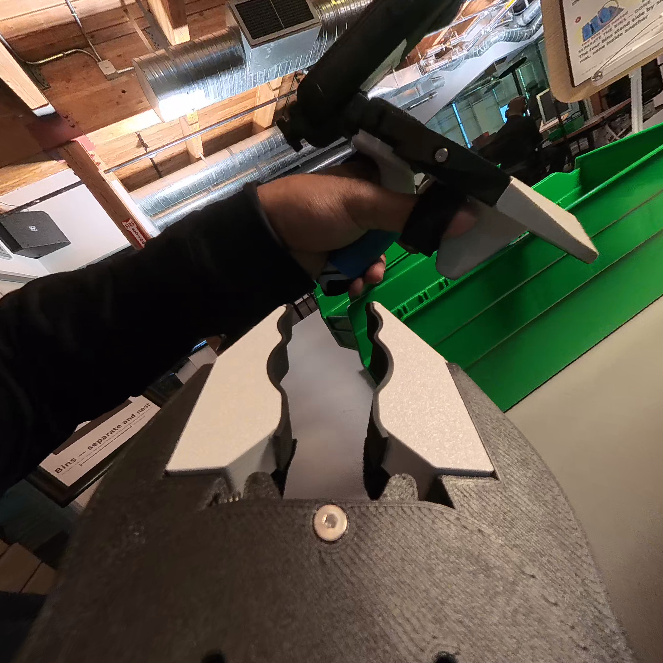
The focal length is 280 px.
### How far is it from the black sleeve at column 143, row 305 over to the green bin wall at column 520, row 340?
0.9 feet

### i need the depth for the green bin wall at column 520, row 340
0.6 feet

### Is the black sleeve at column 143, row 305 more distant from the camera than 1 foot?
no

